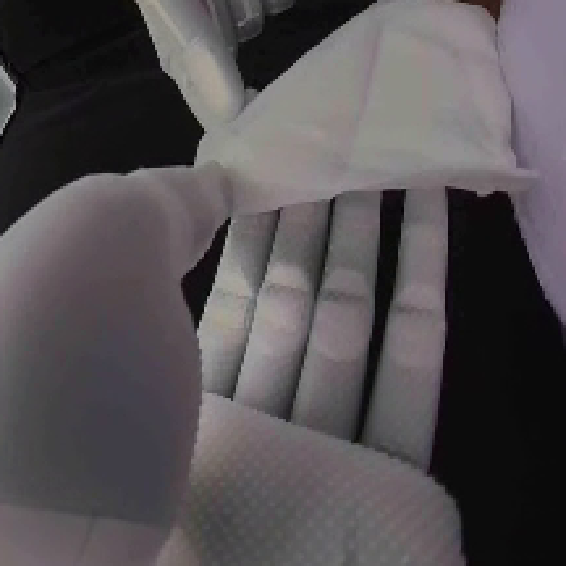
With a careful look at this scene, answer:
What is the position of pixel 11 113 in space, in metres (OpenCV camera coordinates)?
(-1.239, -0.637, 1.238)

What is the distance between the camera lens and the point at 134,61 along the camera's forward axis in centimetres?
106.9

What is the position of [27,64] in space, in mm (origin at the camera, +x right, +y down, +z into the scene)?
(-1108, -801, 1175)

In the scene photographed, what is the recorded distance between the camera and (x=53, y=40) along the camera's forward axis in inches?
42.98

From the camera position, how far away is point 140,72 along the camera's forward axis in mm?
1045

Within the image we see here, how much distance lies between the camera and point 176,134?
2.939ft

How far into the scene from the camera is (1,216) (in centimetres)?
99.9

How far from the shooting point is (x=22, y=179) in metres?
1.039

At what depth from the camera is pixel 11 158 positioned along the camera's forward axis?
1114 mm

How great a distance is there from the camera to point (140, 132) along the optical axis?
37.12 inches

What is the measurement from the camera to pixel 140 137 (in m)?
0.935
